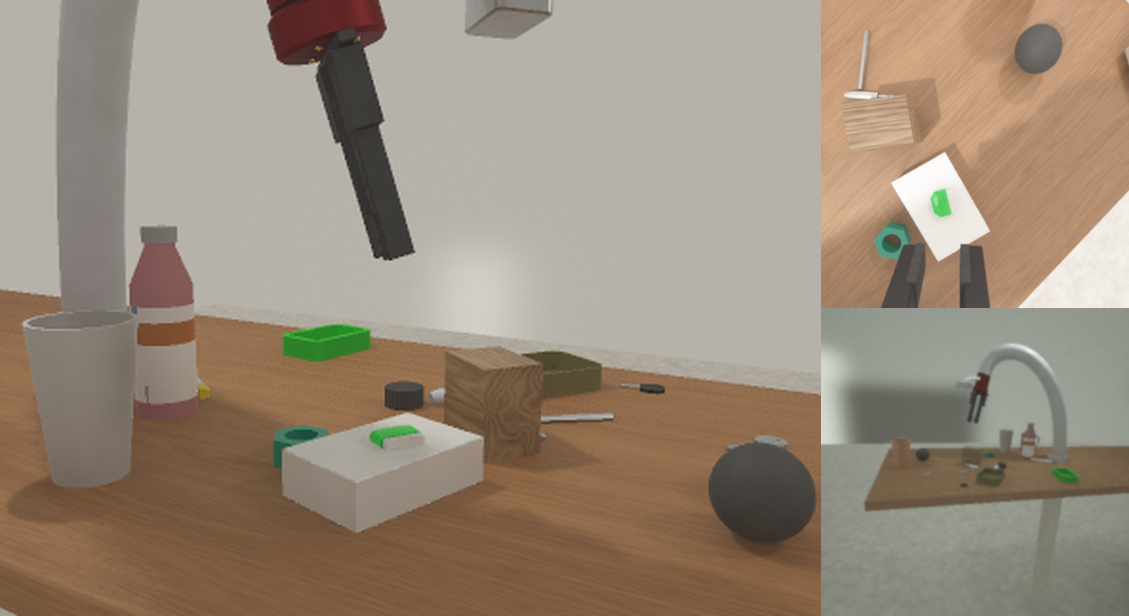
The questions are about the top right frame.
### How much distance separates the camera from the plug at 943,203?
About 25.6 centimeters

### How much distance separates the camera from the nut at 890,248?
About 28.0 centimeters

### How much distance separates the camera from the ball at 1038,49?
About 25.3 centimeters

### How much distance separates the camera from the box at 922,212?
About 26.2 centimeters

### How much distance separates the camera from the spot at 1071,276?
About 131.3 centimeters

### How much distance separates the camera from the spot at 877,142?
About 21.5 centimeters

